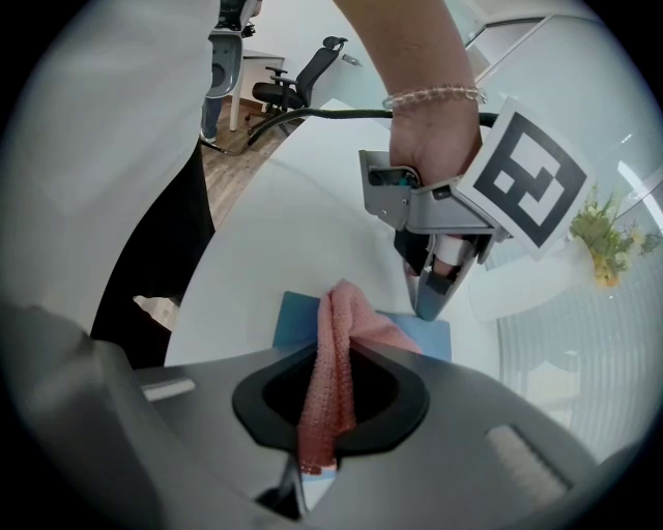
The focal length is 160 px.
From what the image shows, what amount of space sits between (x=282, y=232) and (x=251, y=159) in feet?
4.766

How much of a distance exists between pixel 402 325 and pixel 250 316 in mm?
142

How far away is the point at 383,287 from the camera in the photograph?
166 mm

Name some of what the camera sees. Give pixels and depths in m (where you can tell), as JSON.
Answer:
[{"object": "cloth", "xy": [330, 373]}, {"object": "notebook", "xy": [292, 316], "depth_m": 0.108}]

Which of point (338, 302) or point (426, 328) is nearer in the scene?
point (338, 302)

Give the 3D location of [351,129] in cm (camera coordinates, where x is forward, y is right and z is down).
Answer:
(32.1, 4.1, -32.6)

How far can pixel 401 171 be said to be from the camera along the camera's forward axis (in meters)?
0.118

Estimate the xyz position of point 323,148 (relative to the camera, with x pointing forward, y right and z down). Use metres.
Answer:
(0.227, -0.019, -0.187)

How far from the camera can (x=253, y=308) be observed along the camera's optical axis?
105mm

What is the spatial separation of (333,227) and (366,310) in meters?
0.094

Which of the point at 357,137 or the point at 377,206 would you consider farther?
the point at 357,137

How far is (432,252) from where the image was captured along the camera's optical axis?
0.119 meters

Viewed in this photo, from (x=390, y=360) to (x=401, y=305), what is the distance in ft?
0.338

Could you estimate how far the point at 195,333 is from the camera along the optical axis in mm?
81

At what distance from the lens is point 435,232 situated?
90mm

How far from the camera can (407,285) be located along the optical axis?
18.4 cm

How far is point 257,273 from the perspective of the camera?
11.6 centimetres

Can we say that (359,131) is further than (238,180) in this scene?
No
